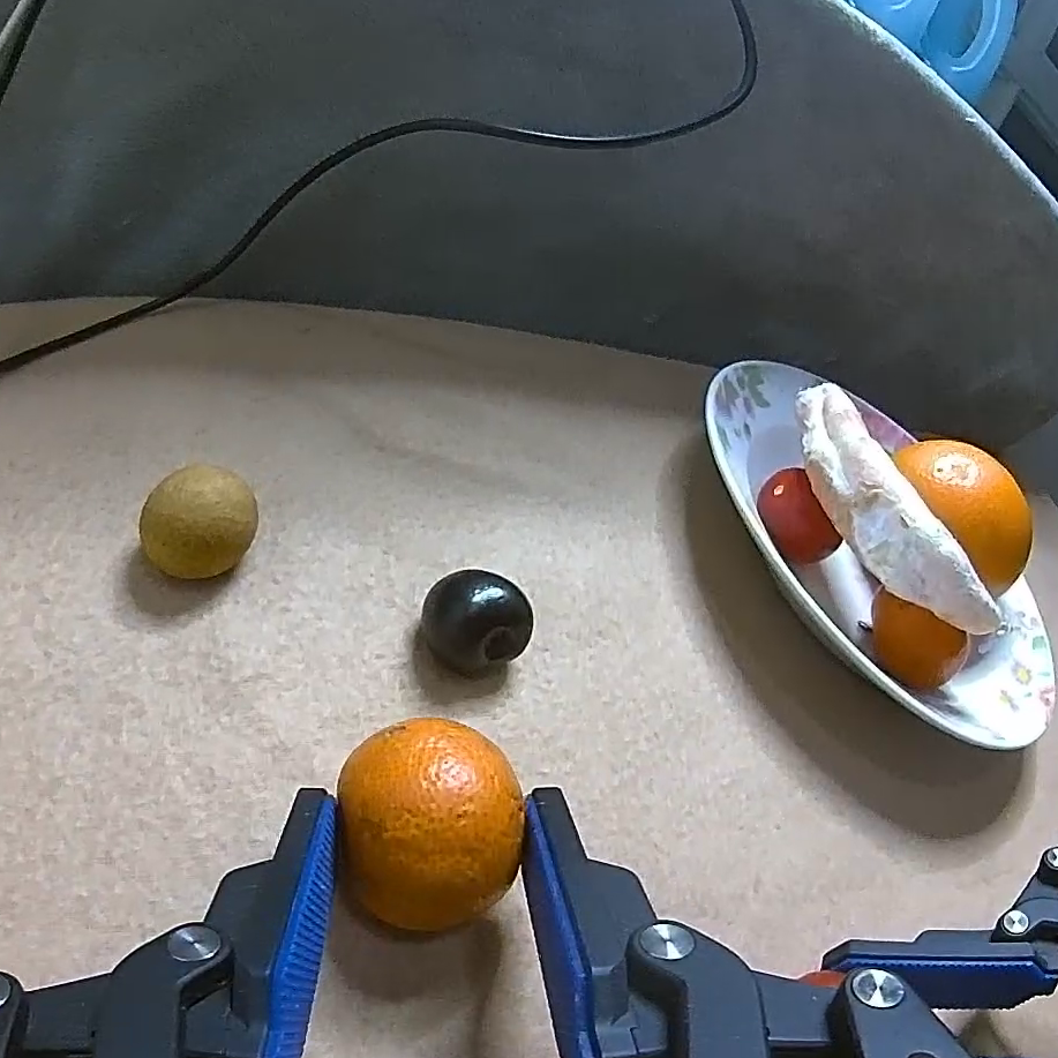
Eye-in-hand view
1. If you cut out the tomato near x=797, y=515 and the dark plum and pasted them in a row keeping their left-to-right order, which would be leftmost, the tomato near x=797, y=515 or the dark plum?
The dark plum.
2. If the photo is revealed on screen with a downward wipe, which of the orange near x=430, y=826 or the yellow-brown fruit near x=200, y=520 shows up first?
The yellow-brown fruit.
3. Which horizontal direction in the camera image points from the yellow-brown fruit near x=200, y=520 toward the dark plum: left or right?
Right.
4. To centre the tomato near x=797, y=515, which direction would be productive to pan, right or left?
Right.
5. If a cloth were dragged sideways across the view toward the right, which would be the final one it met, the orange near x=430, y=826 or the yellow-brown fruit near x=200, y=520?
The orange.
